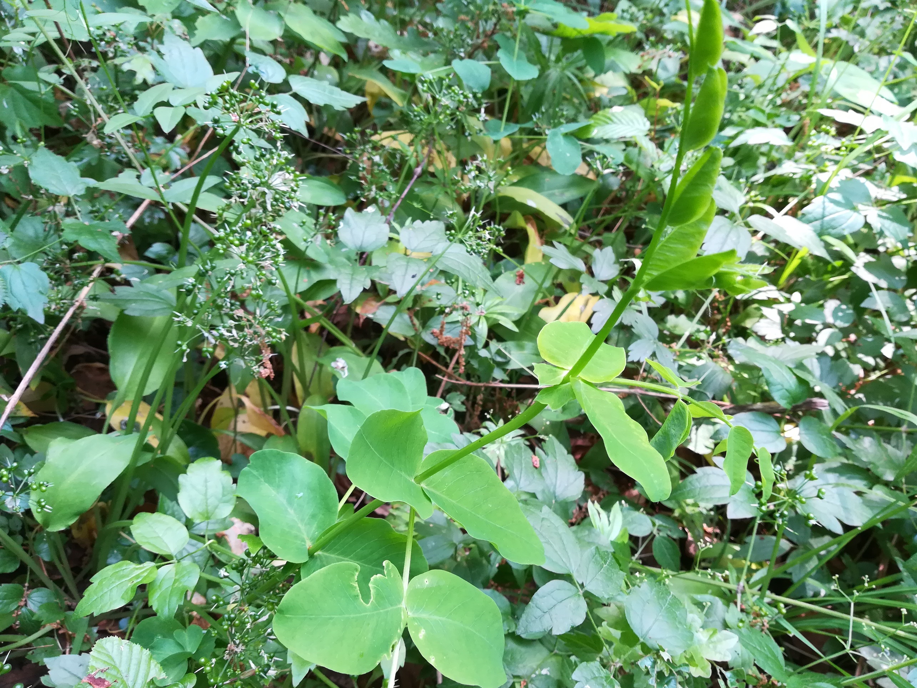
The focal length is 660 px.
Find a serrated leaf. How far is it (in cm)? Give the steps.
Pixel: (114, 587)
Edge pixels: (73, 613), (152, 562)
Span in the image = sqrt((152 - 73)**2 + (613 - 562)**2) = 94 px
Physical span ~ 4.2 cm
Depth = focal length * physical span / span in the image = 660 * 4.2 / 94 = 29.5 cm
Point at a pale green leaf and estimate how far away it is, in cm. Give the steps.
Pixel: (390, 458)
Edge pixels: (379, 411), (421, 517)
Span in the image = sqrt((421 - 379)**2 + (517 - 411)**2) = 114 px
Physical span ~ 4.5 cm
Depth = focal length * physical span / span in the image = 660 * 4.5 / 114 = 26.1 cm
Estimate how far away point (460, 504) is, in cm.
26.3
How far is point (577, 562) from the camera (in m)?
0.344
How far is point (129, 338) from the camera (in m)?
0.442
